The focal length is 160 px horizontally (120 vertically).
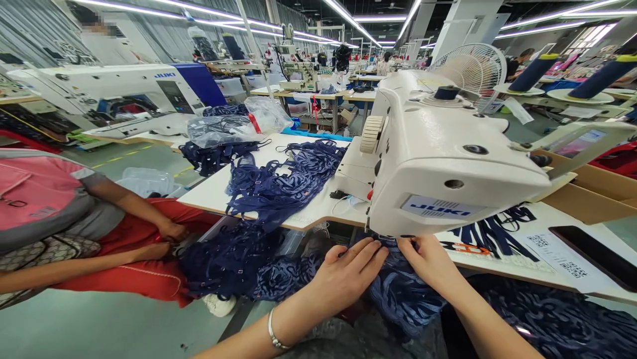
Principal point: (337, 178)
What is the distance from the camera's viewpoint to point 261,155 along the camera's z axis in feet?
2.252

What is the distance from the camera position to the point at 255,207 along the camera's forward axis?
0.447 meters

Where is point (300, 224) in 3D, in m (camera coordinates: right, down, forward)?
(-0.102, 0.167, 0.430)

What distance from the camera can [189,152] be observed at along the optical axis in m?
0.721

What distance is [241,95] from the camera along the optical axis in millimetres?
3826

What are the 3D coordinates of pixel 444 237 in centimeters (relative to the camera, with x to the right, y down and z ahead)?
(27.5, 20.0, 40.3)

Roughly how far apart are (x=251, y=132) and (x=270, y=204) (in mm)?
534

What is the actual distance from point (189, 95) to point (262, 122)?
0.397m

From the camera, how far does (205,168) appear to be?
0.696 metres

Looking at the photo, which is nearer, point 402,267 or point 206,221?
point 402,267

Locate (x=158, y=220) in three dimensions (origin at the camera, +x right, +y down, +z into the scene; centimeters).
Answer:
(-81.3, 25.6, 71.3)

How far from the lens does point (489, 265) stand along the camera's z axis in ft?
1.177

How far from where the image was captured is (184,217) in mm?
791

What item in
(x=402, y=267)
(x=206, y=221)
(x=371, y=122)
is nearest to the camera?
(x=371, y=122)

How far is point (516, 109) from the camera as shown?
507 mm

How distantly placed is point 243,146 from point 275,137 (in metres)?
0.176

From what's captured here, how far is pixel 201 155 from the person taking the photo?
68.3 cm

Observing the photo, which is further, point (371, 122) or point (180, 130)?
point (180, 130)

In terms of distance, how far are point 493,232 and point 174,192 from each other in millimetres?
1806

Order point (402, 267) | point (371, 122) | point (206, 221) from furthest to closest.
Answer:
1. point (206, 221)
2. point (402, 267)
3. point (371, 122)

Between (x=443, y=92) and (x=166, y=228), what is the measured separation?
1.131 meters

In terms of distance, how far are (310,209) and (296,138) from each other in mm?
523
